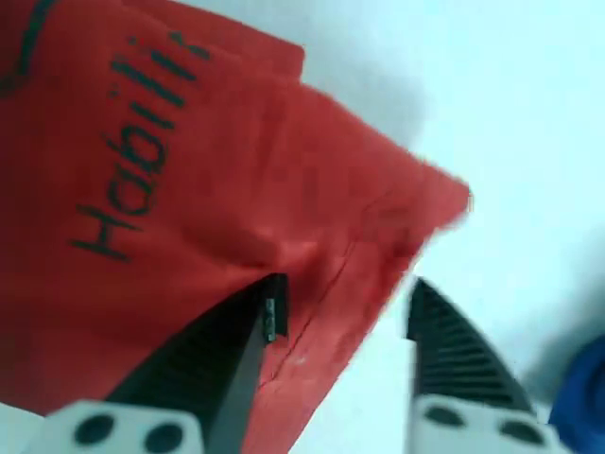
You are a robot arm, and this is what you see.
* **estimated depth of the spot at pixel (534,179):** 14.2 centimeters
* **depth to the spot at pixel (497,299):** 16.3 centimeters
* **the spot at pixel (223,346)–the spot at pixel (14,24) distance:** 10.3 centimeters
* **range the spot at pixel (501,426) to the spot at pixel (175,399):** 6.0 centimeters
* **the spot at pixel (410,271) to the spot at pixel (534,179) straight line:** 5.2 centimeters
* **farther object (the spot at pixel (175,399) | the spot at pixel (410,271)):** the spot at pixel (410,271)
